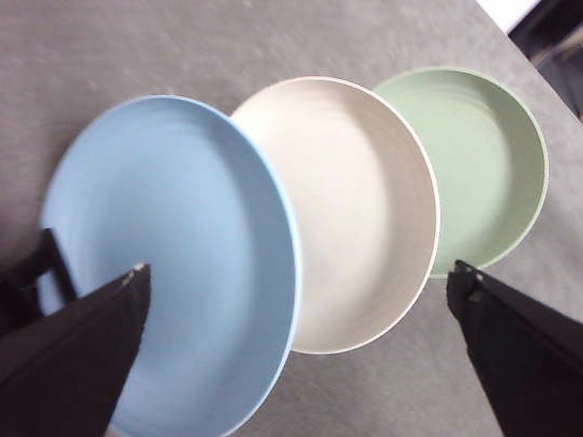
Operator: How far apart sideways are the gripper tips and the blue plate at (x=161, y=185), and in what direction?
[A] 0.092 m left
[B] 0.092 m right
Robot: [A] 0.092 m left
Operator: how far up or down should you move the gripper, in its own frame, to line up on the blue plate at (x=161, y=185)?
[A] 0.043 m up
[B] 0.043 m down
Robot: [B] 0.043 m down
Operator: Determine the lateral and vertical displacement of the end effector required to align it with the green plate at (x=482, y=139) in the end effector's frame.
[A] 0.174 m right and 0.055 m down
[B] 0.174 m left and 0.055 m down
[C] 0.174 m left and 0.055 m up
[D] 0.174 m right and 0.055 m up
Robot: [A] 0.174 m right and 0.055 m down
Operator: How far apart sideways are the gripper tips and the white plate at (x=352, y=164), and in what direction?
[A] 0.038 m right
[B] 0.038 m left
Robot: [A] 0.038 m right
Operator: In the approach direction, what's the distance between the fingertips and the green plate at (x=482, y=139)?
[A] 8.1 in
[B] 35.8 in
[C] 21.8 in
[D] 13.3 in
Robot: [D] 13.3 in
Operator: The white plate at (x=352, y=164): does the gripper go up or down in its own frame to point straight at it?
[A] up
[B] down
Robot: [B] down
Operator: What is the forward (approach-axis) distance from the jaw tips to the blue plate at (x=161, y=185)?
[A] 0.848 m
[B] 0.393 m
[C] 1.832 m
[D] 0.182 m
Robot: [D] 0.182 m
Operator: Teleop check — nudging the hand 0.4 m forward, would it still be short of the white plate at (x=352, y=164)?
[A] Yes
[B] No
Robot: [B] No
